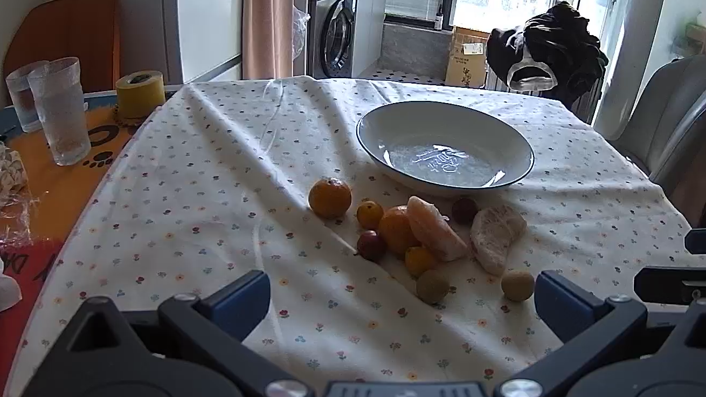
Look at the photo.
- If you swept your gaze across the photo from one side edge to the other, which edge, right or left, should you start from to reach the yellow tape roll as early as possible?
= left
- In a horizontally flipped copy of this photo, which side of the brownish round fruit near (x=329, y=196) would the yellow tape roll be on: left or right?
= right
